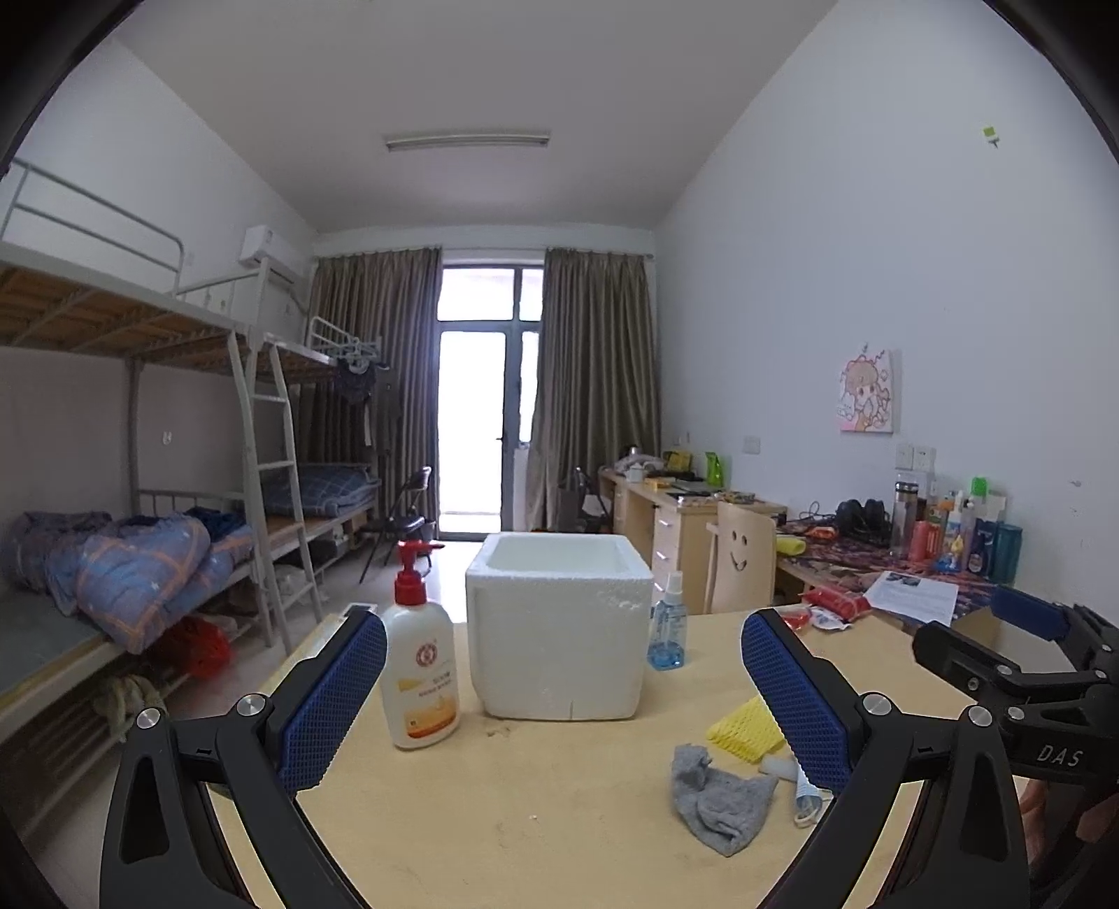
Which of the grey cloth seen at 720,806 and the white foam box is at the greater distance from the camera? Answer: the white foam box
Give your best guess for how wide the white foam box is. Answer: roughly 16.6 cm
